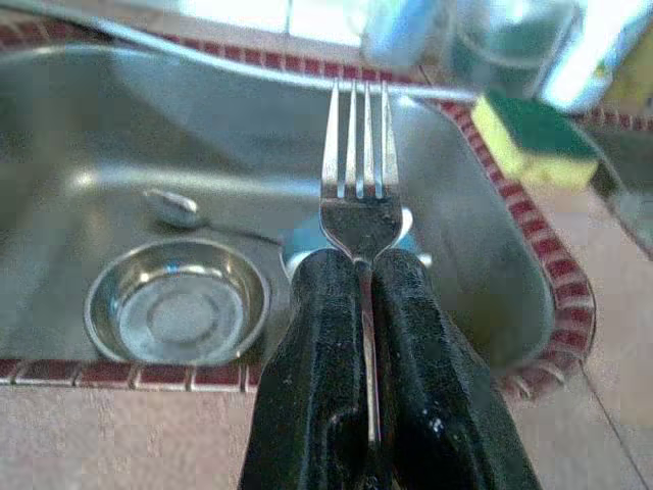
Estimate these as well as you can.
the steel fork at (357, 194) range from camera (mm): 131
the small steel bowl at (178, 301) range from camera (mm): 380
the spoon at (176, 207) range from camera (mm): 441
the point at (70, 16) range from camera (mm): 360
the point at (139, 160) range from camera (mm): 435
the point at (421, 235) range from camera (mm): 422
